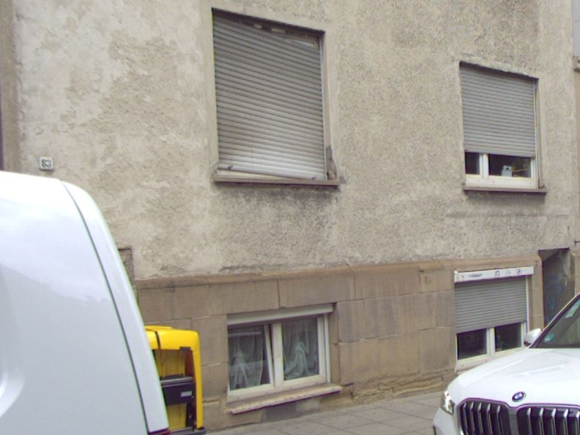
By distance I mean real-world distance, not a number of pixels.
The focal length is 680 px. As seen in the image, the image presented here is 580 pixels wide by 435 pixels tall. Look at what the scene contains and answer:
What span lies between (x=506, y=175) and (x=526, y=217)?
0.68 m

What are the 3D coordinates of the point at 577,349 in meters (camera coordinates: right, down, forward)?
(1.91, 0.84, 4.34)

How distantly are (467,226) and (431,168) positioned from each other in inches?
39.9

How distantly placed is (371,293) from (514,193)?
10.5 ft

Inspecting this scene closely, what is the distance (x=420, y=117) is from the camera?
28.8 feet

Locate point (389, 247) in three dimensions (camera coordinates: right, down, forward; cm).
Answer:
(126, 36, 837)

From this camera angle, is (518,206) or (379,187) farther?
(518,206)

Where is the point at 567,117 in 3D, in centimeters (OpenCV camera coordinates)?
(448, -154, 1078)

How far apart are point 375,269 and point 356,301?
48 cm

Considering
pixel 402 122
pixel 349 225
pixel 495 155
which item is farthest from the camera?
pixel 495 155

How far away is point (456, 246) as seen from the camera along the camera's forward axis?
907cm

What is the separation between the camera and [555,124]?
34.8 ft

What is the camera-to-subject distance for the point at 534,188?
10.1m

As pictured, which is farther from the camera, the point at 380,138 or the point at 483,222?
the point at 483,222

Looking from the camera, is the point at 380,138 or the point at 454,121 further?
the point at 454,121

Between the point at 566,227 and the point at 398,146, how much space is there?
3.83 metres

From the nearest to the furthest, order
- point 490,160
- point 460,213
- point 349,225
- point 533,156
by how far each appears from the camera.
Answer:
point 349,225, point 460,213, point 490,160, point 533,156

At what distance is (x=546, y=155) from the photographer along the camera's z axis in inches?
411

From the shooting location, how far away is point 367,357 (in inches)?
311

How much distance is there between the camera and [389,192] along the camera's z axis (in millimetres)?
8426

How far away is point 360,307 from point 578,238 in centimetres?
491

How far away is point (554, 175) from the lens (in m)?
10.5

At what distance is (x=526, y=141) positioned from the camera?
33.8ft
